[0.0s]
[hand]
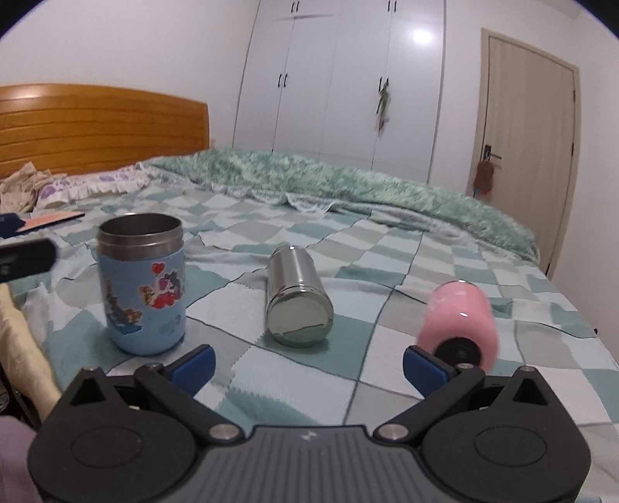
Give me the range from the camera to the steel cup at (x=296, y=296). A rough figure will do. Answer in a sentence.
The steel cup at (x=296, y=296) sits about 26 centimeters away.
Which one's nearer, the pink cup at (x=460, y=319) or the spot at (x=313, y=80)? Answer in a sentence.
The closer one is the pink cup at (x=460, y=319).
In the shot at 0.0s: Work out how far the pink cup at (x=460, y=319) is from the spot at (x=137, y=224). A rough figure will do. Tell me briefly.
Approximately 31 centimeters.
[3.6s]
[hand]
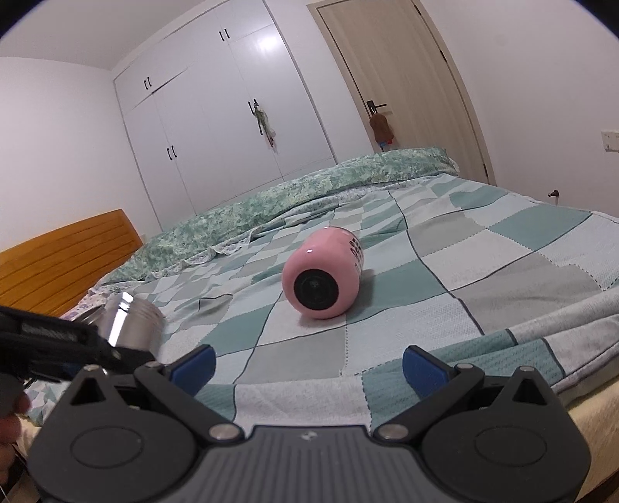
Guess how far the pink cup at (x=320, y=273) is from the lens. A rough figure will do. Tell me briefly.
Somewhere near 28 centimeters.
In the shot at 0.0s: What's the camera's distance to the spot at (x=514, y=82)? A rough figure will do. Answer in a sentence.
The spot at (x=514, y=82) sits about 138 centimeters away.
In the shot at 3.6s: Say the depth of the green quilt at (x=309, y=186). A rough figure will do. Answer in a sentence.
I'd estimate 107 centimeters.
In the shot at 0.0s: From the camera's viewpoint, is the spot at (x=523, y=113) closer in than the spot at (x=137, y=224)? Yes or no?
No.
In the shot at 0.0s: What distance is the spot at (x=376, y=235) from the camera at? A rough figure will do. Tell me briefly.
Around 77 centimeters.
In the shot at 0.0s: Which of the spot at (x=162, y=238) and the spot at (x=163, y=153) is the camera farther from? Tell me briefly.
The spot at (x=163, y=153).
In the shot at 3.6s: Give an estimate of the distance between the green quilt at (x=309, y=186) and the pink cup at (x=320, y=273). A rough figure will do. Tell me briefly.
Close to 86 centimeters.
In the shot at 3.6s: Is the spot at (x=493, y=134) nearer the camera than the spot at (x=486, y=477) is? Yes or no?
No.
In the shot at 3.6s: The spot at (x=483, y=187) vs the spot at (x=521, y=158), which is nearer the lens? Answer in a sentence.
The spot at (x=483, y=187) is in front.
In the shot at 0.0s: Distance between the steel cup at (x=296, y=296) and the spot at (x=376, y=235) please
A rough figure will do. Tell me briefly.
Straight line: 56 centimeters.
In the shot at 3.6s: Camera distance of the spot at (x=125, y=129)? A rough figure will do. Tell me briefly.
213 centimeters from the camera.
